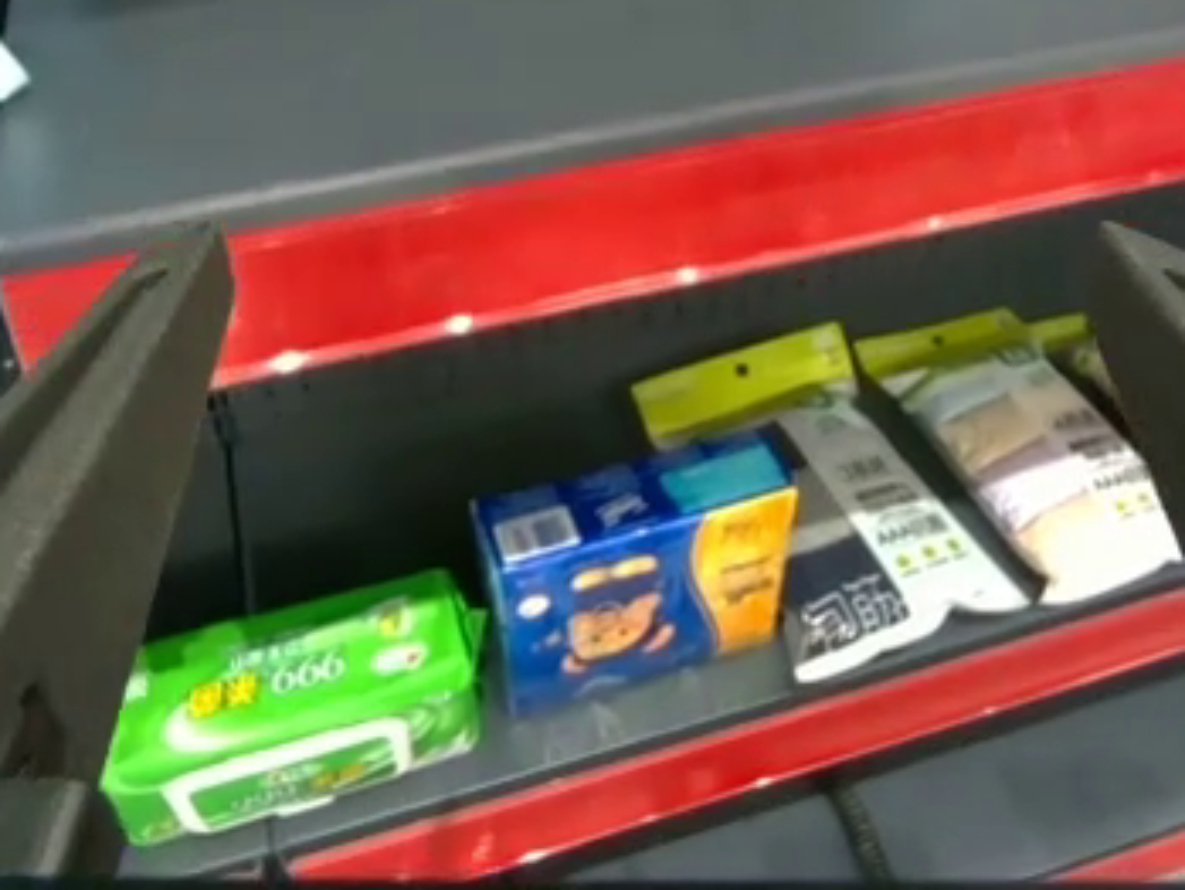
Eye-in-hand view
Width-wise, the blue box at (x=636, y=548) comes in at 0.16 m.
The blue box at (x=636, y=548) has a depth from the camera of 0.55 m.
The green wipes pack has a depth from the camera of 0.53 m.
